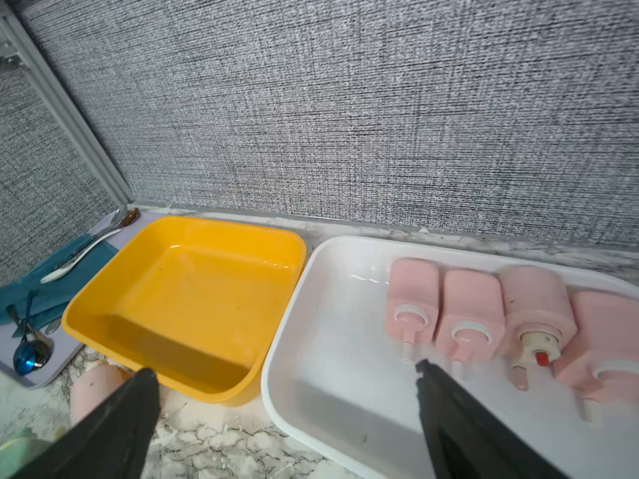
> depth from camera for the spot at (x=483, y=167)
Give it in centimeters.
44.0 centimeters.
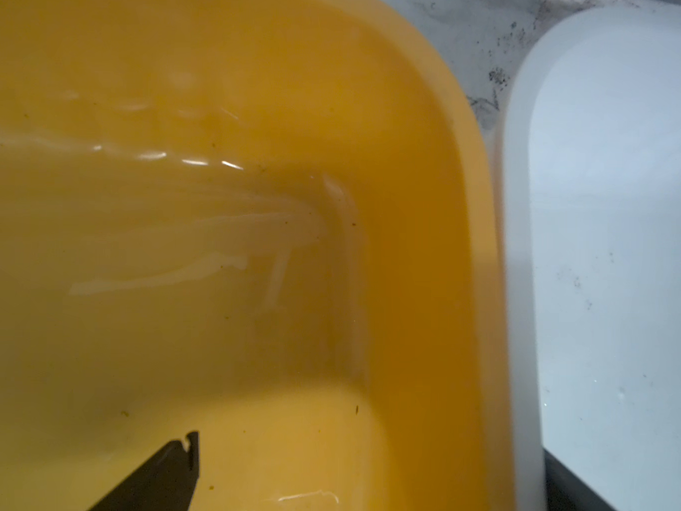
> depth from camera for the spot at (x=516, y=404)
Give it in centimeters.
7.2 centimeters.
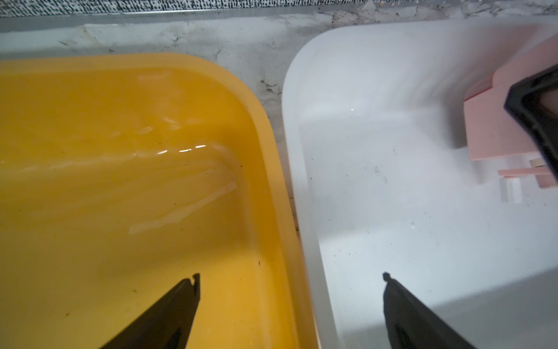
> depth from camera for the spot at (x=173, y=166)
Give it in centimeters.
14.9 centimeters.
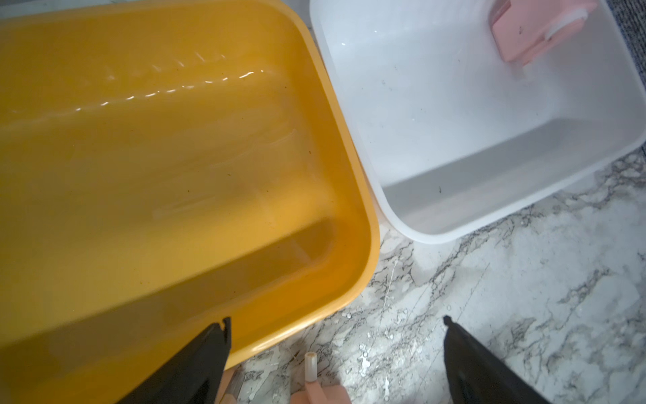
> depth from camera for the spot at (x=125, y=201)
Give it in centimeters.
20.3 centimeters.
